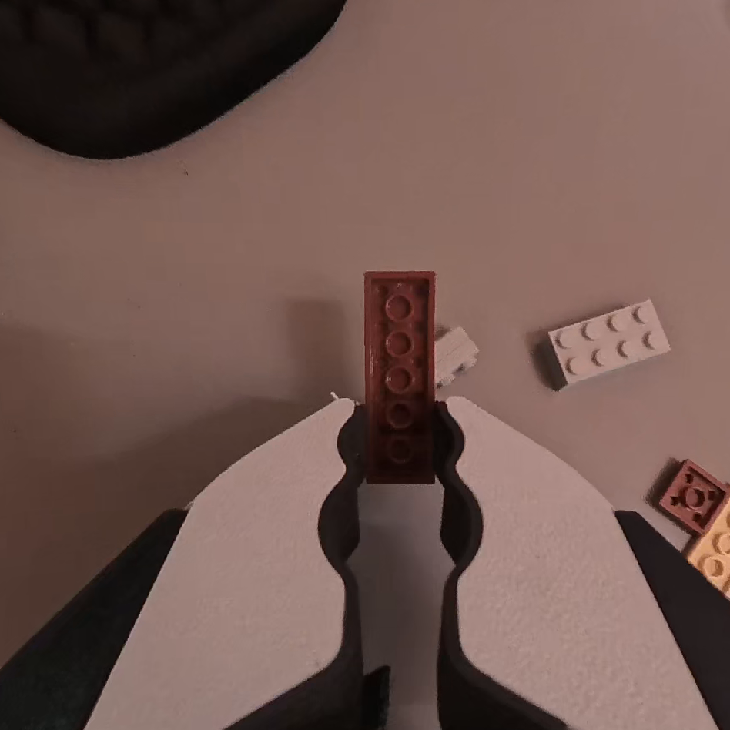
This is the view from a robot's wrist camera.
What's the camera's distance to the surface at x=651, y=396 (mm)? It's 180 mm away.
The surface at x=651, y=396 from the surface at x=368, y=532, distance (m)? Looks like 0.093 m.
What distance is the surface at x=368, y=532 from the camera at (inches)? I'd estimate 6.7 in.
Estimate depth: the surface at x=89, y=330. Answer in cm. I'd estimate 18.7 cm.
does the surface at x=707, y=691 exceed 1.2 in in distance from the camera Yep.
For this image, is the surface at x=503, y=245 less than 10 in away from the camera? Yep.
